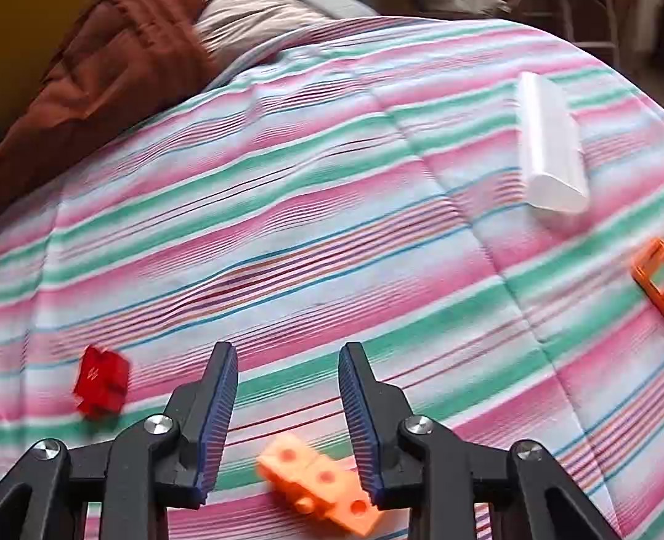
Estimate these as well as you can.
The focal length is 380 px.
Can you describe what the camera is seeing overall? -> A black two-fingered gripper is held over a striped cloth with a few small objects scattered on it. There is a red piece on the left, an orange piece near the fingers, a white piece toward the upper right, and part of another orange item at the right edge. Bunched-up brown fabric lies at the top left.
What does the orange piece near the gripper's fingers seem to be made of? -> Plastic
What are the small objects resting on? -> A striped cloth, likely a bedsheet
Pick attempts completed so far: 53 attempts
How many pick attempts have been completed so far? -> 53 pick attempts have been completed so far.
Which one's further back, the red block at (x=102, y=380) or the orange block at (x=321, y=490)? Return JSON. -> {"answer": "red block"}
